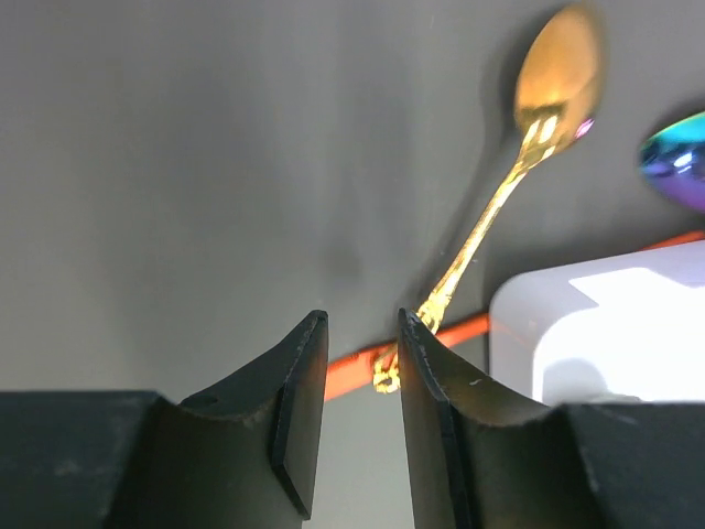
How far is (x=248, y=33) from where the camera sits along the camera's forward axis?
134mm

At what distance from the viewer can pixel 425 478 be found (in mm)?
75

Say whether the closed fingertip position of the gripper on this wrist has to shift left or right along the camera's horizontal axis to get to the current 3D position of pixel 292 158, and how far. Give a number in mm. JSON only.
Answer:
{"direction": "left", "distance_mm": 24}

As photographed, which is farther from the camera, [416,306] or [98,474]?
[416,306]

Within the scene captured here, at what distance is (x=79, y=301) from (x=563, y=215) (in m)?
0.19

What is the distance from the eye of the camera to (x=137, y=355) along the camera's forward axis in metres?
0.17

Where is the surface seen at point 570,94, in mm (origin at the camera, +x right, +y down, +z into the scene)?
(72, -58, 146)

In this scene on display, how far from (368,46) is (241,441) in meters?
0.13

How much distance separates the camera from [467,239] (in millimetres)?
161

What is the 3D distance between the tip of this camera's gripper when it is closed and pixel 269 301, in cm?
3.8

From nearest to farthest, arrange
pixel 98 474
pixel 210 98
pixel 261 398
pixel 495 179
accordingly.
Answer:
pixel 98 474
pixel 261 398
pixel 210 98
pixel 495 179

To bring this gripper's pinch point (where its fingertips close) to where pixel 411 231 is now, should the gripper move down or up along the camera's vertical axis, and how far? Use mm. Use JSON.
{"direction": "up", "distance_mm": 32}

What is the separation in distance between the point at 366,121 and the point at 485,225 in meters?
0.06

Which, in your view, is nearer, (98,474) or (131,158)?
(98,474)

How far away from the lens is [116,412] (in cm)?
3.4

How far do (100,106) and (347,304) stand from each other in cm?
10.7

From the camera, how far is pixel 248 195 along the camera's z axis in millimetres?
150

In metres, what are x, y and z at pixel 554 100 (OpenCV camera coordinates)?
(0.067, -0.056, 0.146)

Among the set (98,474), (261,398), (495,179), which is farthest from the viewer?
(495,179)

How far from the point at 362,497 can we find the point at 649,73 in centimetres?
21.5

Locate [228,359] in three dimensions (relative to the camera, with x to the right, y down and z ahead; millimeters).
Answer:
(-51, 38, 171)

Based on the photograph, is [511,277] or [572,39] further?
[511,277]

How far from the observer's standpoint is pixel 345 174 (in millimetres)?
153

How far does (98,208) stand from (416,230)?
112mm

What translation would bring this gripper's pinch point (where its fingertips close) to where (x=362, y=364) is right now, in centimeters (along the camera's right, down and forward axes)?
(0.1, 2.2, 2.9)

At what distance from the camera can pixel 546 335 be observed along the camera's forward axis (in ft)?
0.47

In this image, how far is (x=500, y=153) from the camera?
0.16 metres
